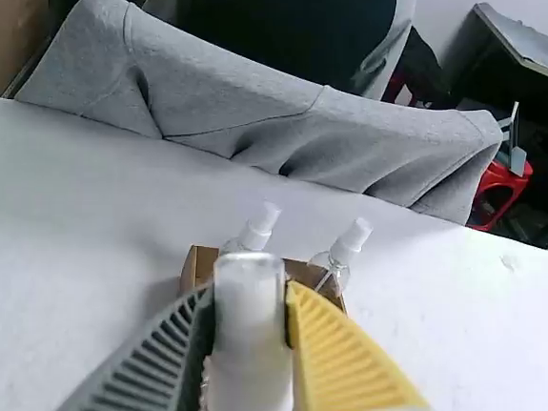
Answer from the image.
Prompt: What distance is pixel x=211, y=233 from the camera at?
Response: around 466 millimetres

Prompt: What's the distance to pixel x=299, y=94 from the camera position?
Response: around 439 millimetres

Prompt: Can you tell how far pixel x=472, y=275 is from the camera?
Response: around 539 millimetres

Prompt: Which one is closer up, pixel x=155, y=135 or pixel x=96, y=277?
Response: pixel x=96, y=277

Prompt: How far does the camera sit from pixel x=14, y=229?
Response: around 403 millimetres

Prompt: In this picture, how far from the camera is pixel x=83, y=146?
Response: around 492 millimetres

